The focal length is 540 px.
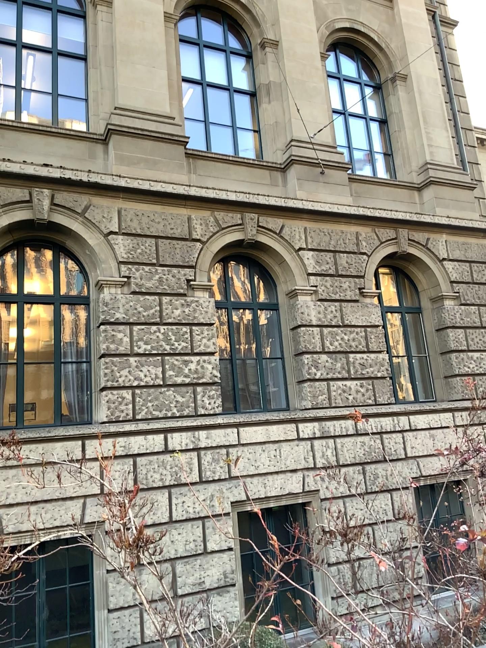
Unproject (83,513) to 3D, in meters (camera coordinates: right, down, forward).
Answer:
(-0.57, 0.71, 1.93)

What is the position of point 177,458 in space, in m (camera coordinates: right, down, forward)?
(-0.25, 0.55, 2.08)

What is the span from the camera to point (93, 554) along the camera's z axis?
1898mm

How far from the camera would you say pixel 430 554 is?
2.40 metres

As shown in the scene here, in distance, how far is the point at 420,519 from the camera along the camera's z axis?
2.61 meters

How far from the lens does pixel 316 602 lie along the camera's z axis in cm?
188

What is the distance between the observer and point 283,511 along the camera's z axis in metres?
2.95

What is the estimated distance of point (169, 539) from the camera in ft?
6.54

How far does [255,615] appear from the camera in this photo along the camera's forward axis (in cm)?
196

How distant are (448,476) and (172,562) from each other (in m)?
1.62

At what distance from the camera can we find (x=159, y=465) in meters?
2.03

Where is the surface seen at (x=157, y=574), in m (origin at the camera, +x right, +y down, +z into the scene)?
(-0.31, 0.93, 1.94)

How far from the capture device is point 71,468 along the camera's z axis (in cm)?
194

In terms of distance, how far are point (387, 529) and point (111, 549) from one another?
4.75ft
